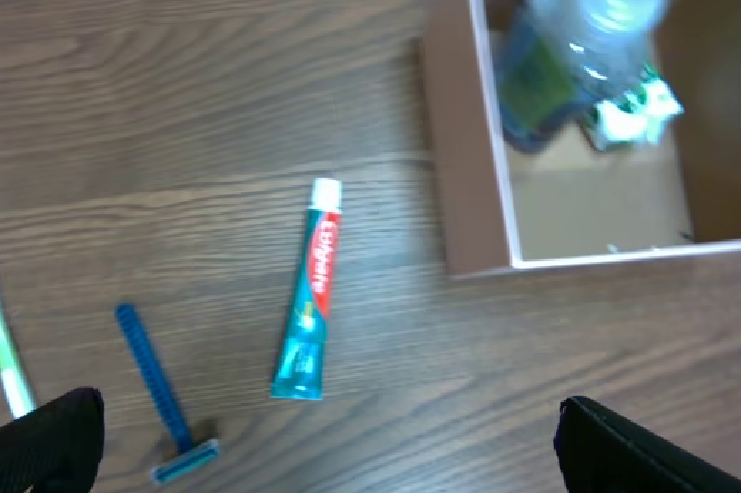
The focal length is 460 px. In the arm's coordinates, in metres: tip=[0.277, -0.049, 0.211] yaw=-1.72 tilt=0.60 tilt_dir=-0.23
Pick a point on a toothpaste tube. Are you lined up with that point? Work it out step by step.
Toothpaste tube: pixel (298, 375)
Where the gripper would land if it went straight down: (314, 344)
Offset right in the picture ≈ -0.010 m
Offset up in the picture ≈ -0.020 m
Picture right, in the arm's axes = (cos(yaw), sin(yaw)) = (cos(-1.72), sin(-1.72)) = (-0.149, -0.989)
Picture up, in the arm's axes = (-sin(yaw), cos(yaw)) = (0.989, -0.149)
Move = offset right × picture right + offset up × picture up = -0.010 × (-0.149, -0.989) + (-0.020) × (0.989, -0.149) = (-0.018, 0.013) m
New position = tip + move = (0.277, -0.049) + (-0.018, 0.013) = (0.259, -0.036) m
Distance to move = √((-0.018)² + 0.013²) = 0.022 m
Lined up (within 0.02 m)? 0.022 ≥ 0.02, so no
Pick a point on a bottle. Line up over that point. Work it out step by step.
Bottle: pixel (574, 54)
Where the gripper would land if it went straight down: (314, 344)
Offset right in the picture ≈ 0.130 m
Offset up in the picture ≈ 0.153 m
Picture right, in the arm's axes = (cos(yaw), sin(yaw)) = (cos(-1.72), sin(-1.72)) = (-0.149, -0.989)
Picture up, in the arm's axes = (-sin(yaw), cos(yaw)) = (0.989, -0.149)
Move = offset right × picture right + offset up × picture up = 0.130 × (-0.149, -0.989) + 0.153 × (0.989, -0.149) = (0.132, -0.151) m
New position = tip + move = (0.277, -0.049) + (0.132, -0.151) = (0.409, -0.200) m
Distance to move = √(0.132² + (-0.151)²) = 0.201 m
Lined up to begin with (within 0.02 m)? 0.201 ≥ 0.02, so no
